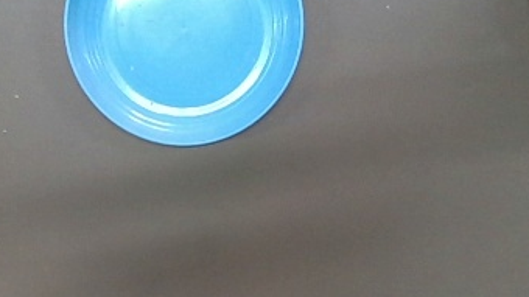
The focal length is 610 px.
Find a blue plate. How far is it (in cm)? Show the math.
Pixel: (184, 10)
Edges: (64, 24), (302, 24)
Apparent size = 302 − 64 = 238 px
True size ≈ 19.8 cm
Distance = focal length × true size ÷ apparent size = 610 × 19.8 ÷ 238 = 50.7 cm
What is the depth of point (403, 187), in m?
0.55
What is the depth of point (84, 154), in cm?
54.3
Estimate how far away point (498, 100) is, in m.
0.54
